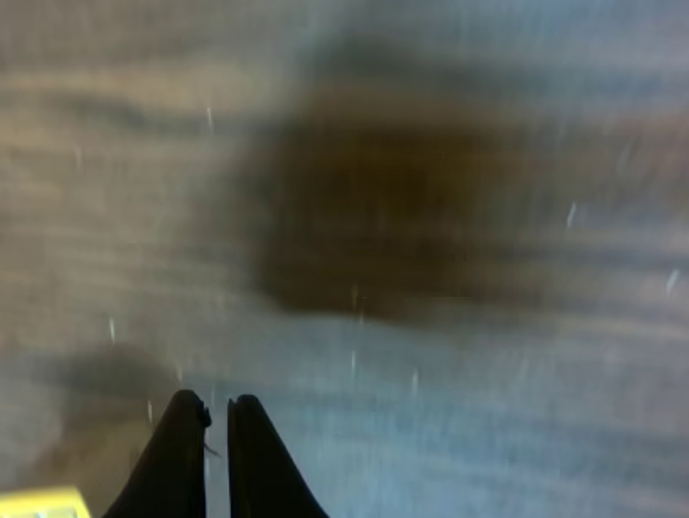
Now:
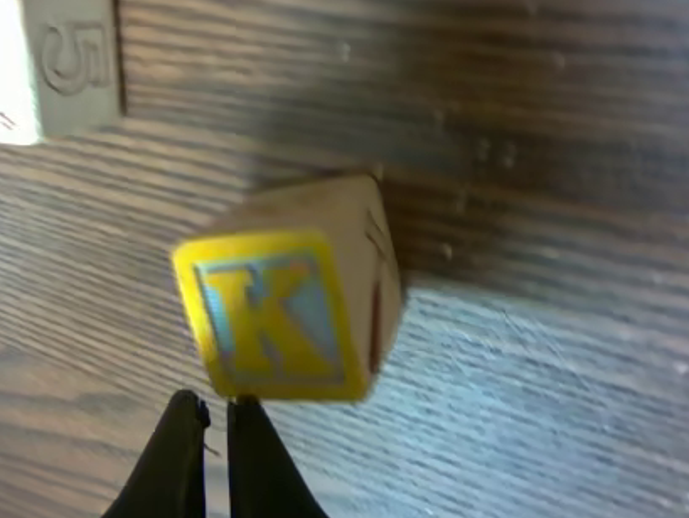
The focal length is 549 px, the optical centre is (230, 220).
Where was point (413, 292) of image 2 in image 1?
hidden
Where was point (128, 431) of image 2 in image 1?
out of view
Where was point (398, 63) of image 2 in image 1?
[147, 336]
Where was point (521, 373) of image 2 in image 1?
out of view
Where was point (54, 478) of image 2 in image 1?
out of view
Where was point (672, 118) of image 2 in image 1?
[316, 372]
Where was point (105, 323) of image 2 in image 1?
out of view
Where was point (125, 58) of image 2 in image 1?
out of view
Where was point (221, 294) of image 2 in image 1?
out of view
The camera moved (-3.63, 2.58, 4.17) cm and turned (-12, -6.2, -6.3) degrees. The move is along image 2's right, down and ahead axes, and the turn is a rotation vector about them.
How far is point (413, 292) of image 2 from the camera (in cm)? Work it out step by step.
Match in image 1: hidden, so can't triangulate
Estimated depth ≈ 10.8 cm
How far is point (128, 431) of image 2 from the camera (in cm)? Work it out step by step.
Match in image 1: out of view, so can't triangulate
Estimated depth ≈ 16.4 cm
